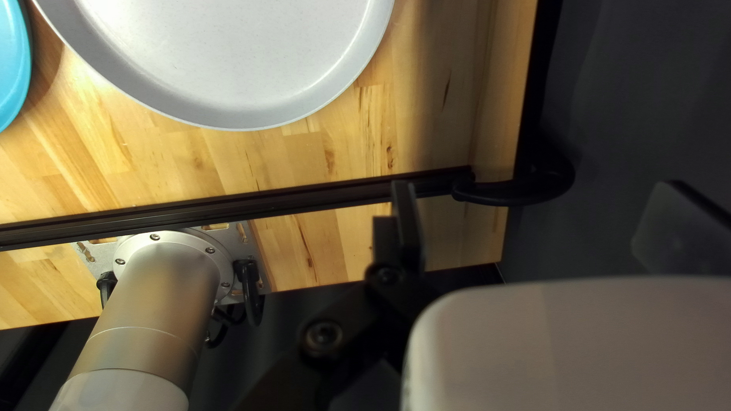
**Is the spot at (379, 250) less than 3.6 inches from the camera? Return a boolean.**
false

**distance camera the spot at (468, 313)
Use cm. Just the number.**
7.3

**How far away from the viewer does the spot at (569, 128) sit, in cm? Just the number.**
43.9

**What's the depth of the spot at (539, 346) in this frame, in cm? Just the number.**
6.6

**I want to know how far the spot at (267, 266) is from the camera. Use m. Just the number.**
0.477

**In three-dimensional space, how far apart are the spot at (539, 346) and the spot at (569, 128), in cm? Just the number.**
43.4

